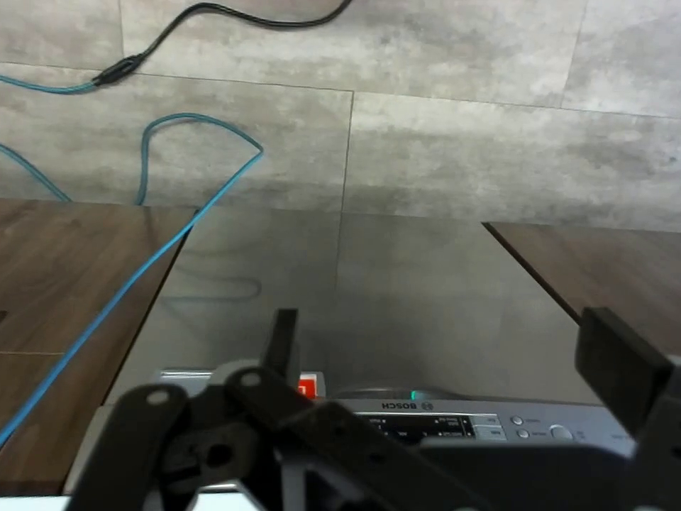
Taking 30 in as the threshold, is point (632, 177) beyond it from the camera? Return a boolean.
True
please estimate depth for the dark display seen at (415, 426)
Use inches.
19.8
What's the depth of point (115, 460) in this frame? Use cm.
9.0
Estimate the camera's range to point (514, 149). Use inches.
44.4
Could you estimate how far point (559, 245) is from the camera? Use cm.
98.0
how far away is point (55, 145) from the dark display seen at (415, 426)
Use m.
0.959
